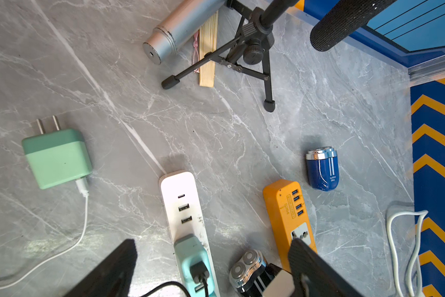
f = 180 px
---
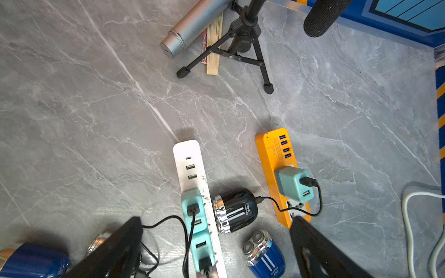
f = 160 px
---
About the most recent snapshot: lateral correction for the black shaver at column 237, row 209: Right
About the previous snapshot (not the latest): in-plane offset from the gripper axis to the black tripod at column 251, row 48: 4 centimeters to the right, then 9 centimeters up
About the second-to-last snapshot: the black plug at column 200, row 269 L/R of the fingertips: Left
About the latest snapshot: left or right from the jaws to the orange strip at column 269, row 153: Right
